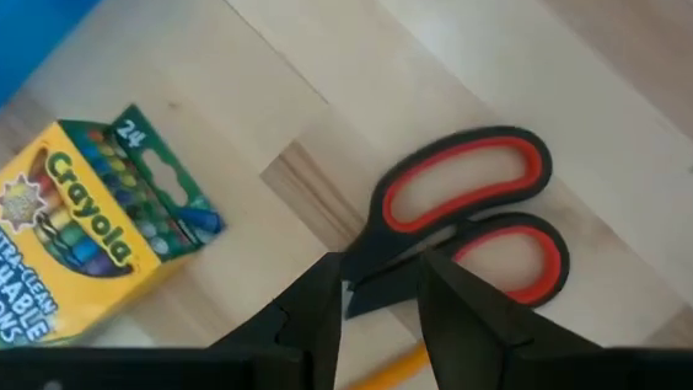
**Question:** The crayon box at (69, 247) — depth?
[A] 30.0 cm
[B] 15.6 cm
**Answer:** B

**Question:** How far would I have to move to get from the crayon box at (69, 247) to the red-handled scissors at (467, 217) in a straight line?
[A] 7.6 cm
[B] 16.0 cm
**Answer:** B

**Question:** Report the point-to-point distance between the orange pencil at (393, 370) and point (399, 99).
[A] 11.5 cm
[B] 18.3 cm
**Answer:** A

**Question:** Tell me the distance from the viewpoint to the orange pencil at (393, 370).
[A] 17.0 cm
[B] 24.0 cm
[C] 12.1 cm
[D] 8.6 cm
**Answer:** A

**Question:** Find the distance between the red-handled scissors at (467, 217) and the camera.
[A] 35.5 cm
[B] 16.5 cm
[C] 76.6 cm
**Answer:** B

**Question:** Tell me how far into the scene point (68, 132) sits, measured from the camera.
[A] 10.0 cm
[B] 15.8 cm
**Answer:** B

